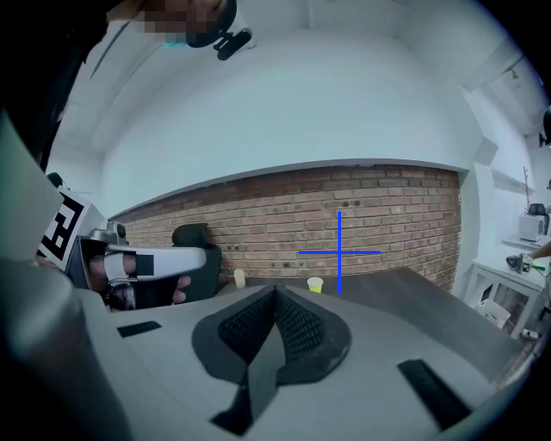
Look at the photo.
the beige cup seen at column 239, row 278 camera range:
69.5cm
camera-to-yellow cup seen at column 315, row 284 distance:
53.7cm
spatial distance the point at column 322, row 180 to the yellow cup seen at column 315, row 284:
54.7cm
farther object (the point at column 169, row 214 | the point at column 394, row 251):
the point at column 169, row 214
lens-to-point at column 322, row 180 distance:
69.8cm
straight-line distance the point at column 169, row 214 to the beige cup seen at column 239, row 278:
88.0cm
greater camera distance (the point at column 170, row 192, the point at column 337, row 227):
the point at column 170, row 192
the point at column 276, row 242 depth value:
77.4cm
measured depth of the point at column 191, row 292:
70.9cm
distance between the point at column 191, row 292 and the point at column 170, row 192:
72.3cm
